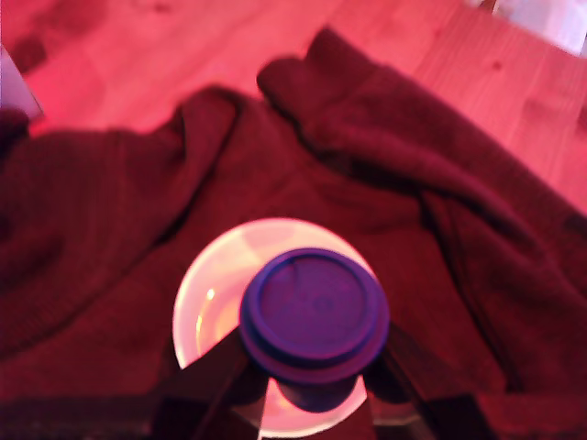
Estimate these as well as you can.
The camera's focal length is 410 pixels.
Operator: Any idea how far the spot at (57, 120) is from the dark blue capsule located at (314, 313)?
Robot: 27.4 centimeters
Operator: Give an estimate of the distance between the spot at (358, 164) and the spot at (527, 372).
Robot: 15.5 centimeters
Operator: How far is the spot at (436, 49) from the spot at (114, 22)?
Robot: 27.6 centimeters
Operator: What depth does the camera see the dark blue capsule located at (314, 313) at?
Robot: 8.9 centimeters
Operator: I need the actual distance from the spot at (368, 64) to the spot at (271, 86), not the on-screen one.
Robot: 7.7 centimeters
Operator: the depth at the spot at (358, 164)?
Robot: 27.6 centimeters
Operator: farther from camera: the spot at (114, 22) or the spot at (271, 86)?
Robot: The spot at (114, 22)
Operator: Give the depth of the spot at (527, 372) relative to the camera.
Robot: 22.6 centimeters
